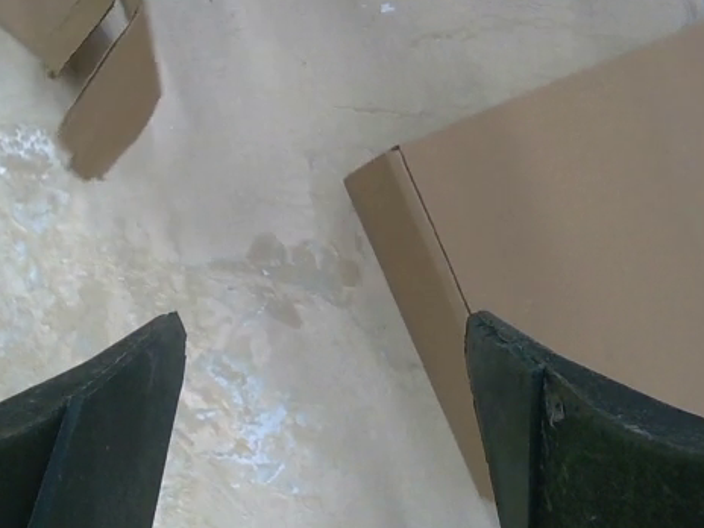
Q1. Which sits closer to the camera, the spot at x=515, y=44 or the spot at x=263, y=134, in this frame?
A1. The spot at x=263, y=134

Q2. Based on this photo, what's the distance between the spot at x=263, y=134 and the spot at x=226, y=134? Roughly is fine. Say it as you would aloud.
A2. Two centimetres

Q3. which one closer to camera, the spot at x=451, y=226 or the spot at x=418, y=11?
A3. The spot at x=451, y=226

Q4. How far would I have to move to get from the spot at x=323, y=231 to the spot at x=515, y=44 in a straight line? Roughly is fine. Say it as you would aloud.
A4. Sixteen centimetres

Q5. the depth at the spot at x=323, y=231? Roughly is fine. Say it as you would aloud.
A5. Thirty centimetres

